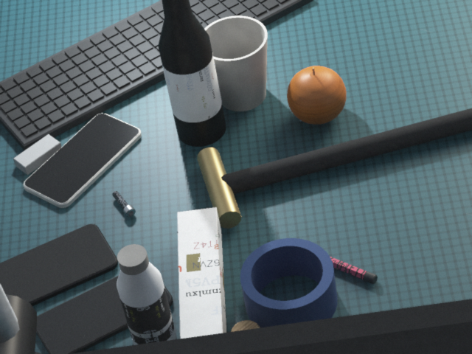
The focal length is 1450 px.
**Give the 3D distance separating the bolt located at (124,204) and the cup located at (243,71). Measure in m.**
0.21 m

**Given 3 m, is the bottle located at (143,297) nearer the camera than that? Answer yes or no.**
yes

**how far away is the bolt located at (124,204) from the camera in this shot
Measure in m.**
1.67 m

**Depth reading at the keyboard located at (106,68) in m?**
1.84 m

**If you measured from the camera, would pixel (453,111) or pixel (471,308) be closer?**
pixel (471,308)

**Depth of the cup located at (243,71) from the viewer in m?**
1.72 m

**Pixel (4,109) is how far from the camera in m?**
1.81 m

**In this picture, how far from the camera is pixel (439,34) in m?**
1.83 m

